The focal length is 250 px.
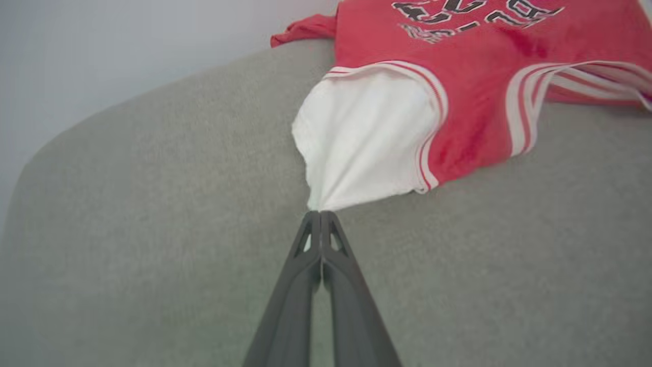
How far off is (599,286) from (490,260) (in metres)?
0.078

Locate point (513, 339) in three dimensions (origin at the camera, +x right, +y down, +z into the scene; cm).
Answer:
(11.9, 10.3, 15.2)

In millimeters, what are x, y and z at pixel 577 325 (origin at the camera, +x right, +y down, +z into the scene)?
(166, 97, 152)

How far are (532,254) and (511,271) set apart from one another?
0.021m

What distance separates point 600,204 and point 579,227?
0.030 m

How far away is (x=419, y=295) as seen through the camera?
6.50 inches

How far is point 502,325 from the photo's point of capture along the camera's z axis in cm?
15.5

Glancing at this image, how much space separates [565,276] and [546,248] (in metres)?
0.021

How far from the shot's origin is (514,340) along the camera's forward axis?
0.151 m

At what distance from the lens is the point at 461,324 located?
0.158 metres

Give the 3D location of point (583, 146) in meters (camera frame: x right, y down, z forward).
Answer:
(0.224, -0.027, 0.205)

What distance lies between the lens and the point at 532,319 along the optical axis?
15.5 centimetres

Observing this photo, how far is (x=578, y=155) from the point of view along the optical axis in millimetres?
203

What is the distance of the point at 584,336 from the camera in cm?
14.9

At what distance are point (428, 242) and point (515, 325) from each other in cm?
7.5

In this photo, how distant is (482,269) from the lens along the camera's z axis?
0.167 m

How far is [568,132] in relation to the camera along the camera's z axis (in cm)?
21.1

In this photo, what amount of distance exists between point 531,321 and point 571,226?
3.13 inches
